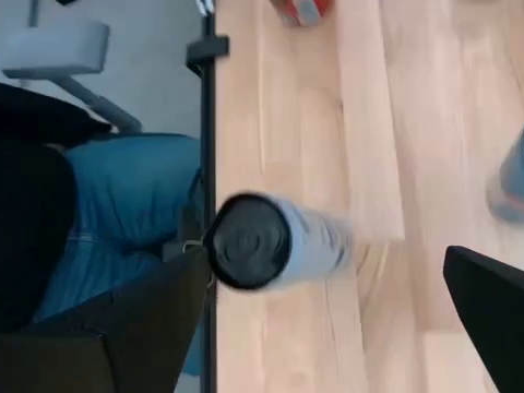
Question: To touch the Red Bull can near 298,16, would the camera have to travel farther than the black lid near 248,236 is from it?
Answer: Yes.

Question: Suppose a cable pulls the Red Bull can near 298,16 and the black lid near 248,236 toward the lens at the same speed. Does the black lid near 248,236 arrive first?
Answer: Yes.

